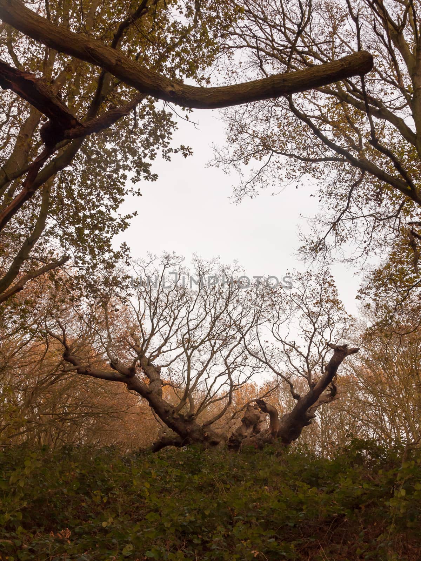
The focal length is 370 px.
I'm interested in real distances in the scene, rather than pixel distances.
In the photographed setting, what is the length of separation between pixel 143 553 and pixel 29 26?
536 cm

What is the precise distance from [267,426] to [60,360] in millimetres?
8326

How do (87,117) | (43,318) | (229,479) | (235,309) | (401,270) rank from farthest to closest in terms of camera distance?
(235,309) → (43,318) → (401,270) → (229,479) → (87,117)

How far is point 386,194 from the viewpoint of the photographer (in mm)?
9891

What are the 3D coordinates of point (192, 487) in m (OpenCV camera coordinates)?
(-0.31, 3.51, 6.29)

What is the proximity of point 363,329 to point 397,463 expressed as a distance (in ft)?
55.0

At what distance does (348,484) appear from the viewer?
13.3 ft

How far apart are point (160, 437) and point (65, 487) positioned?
8646 millimetres

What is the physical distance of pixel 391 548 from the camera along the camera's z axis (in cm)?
343

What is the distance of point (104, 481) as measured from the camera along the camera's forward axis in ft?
20.3

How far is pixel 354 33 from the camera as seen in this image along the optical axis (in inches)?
333

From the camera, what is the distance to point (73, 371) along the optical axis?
49.4 ft

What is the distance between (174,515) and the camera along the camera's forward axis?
13.5ft

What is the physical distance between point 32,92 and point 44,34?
58 cm

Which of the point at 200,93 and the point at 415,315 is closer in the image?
the point at 200,93

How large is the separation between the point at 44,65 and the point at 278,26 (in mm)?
5262

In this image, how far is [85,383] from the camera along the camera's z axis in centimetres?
1539

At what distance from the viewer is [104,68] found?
419cm

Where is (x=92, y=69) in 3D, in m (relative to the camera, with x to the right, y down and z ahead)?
(-2.42, -4.34, 7.66)

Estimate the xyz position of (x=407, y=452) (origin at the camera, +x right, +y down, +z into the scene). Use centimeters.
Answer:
(311, 272, 586)

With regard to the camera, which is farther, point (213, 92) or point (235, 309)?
point (235, 309)

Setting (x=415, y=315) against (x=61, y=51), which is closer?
(x=61, y=51)

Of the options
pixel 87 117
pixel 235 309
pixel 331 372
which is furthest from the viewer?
pixel 235 309
